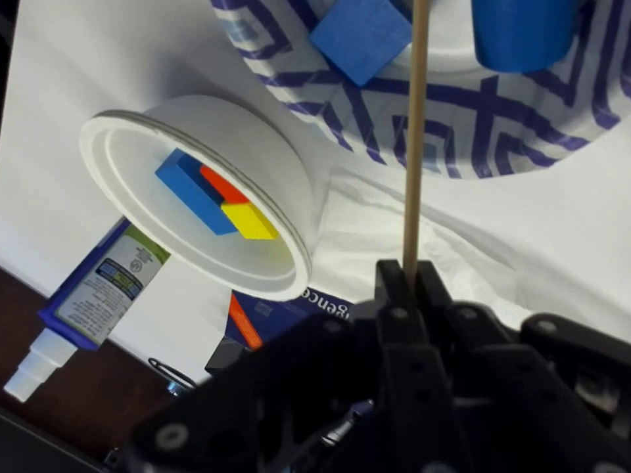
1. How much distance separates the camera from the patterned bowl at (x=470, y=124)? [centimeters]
19.1 centimeters.
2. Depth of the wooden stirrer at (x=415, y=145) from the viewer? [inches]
5.9 inches.
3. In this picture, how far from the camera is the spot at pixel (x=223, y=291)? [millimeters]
563 millimeters.
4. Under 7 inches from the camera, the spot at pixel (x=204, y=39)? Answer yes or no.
No.
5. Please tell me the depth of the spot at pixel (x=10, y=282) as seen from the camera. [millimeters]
1334 millimeters.
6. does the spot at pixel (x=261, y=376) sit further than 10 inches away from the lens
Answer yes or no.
No.
